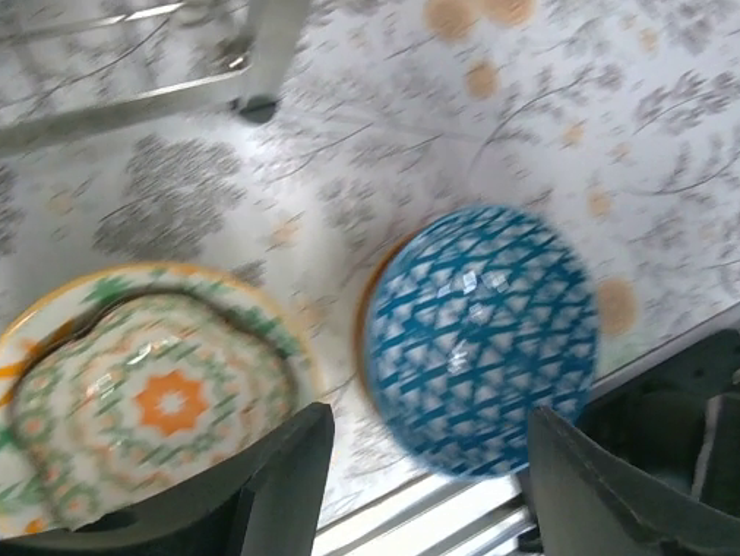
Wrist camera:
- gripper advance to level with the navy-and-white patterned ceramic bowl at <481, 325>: 4.0 inches
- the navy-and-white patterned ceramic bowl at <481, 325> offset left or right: 1.0 inches right
